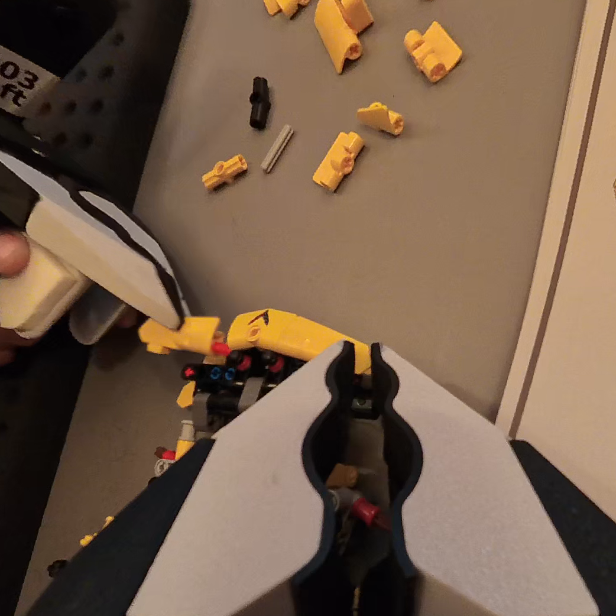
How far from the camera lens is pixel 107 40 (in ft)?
1.117

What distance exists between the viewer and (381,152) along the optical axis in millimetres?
215

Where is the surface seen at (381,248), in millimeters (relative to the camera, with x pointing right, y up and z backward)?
(31, 21, -198)

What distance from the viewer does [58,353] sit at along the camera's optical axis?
0.935 ft

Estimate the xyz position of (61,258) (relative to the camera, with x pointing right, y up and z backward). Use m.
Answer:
(-0.094, 0.015, -0.209)

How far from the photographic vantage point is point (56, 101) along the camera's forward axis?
34.8 centimetres

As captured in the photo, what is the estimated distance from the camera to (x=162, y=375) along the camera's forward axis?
251mm

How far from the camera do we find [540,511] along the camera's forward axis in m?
0.070

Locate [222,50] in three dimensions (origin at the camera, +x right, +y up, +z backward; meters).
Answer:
(-0.043, 0.137, -0.308)

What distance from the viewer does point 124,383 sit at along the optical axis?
10.49 inches

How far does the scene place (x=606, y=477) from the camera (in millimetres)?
109

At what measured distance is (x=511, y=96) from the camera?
0.187 meters
